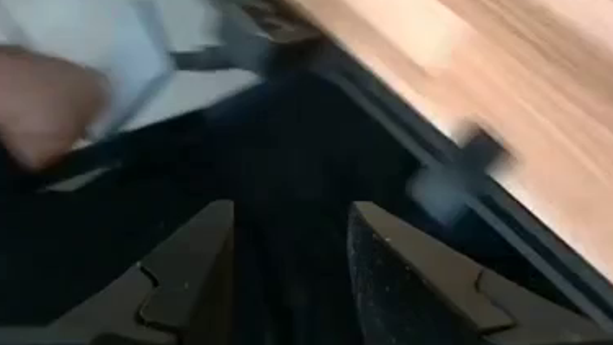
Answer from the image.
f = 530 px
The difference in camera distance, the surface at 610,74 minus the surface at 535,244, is -0.043 m.
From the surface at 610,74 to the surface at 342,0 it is 0.138 m.
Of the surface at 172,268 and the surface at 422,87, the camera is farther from the surface at 422,87.
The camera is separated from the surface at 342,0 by 0.304 m.
